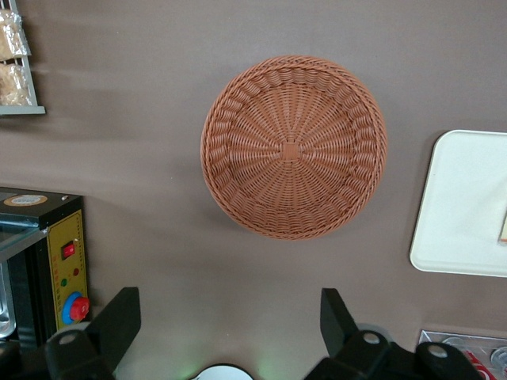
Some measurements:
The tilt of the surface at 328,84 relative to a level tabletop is 62°.
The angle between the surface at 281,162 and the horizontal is 2°.
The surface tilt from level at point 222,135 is 56°.
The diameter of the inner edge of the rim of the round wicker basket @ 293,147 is 27.5 centimeters.
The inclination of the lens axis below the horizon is 74°.
